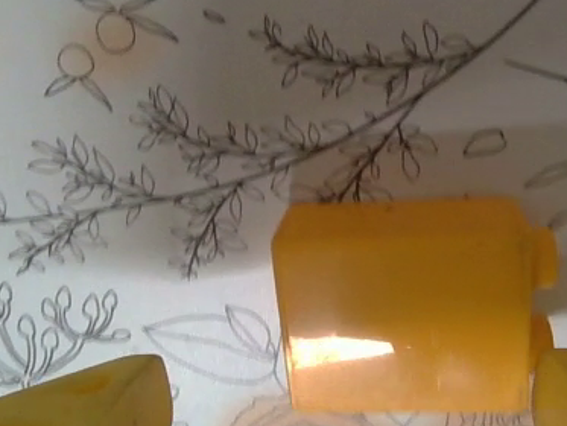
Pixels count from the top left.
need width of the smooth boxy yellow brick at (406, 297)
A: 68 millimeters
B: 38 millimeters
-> B
